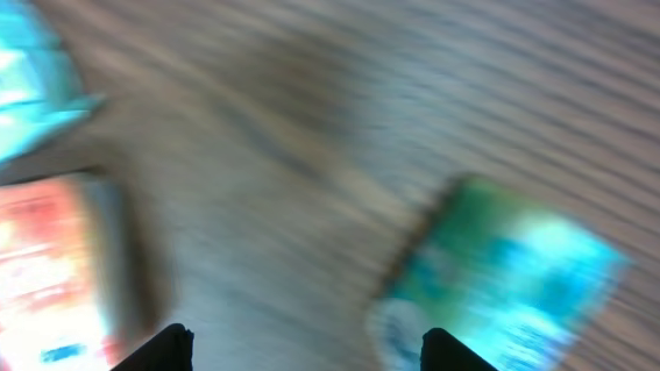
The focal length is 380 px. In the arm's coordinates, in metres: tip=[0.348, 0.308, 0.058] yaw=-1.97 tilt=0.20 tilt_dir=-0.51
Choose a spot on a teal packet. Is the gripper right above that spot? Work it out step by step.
Teal packet: at (508, 273)
Where the gripper would land: (313, 257)
Offset right in the image ~ 0.081 m
Offset up in the image ~ -0.006 m
Image right, in the arm's axes = (cos(yaw), sin(yaw)) = (cos(-1.97), sin(-1.97)) = (-0.389, -0.921)
Image up, in the arm's axes = (-sin(yaw), cos(yaw)) = (0.921, -0.389)
Move = offset right * image right + offset up * image up = 0.081 * (-0.389, -0.921) + (-0.006) * (0.921, -0.389) = (-0.037, -0.072) m
Target = tip + move = (0.348, 0.308) + (-0.037, -0.072) = (0.311, 0.236) m
Length of the move = sqrt((-0.037)**2 + (-0.072)**2) = 0.081 m
Lined up (within 0.02 m)? 0.081 >= 0.02, so no
